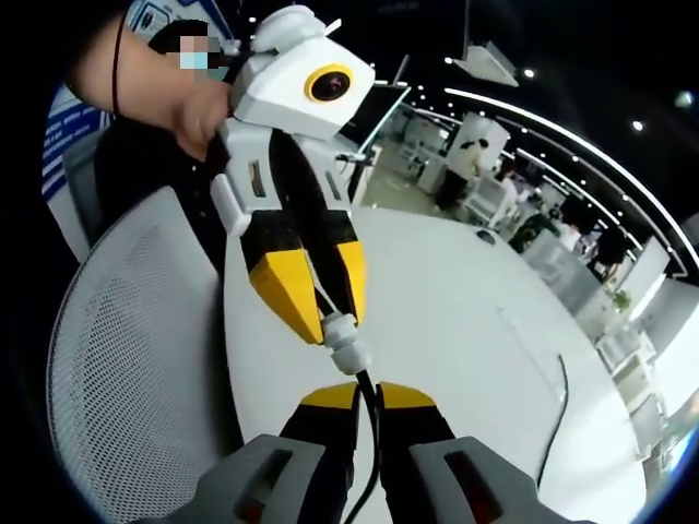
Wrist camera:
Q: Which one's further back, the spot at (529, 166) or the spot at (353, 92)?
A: The spot at (529, 166).
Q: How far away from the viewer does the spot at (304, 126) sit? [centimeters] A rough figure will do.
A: 12 cm.
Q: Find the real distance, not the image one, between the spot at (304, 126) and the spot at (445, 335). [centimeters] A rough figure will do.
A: 38 cm.
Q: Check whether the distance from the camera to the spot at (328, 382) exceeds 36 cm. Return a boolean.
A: False
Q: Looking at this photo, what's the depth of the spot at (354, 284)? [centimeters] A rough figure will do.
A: 13 cm.
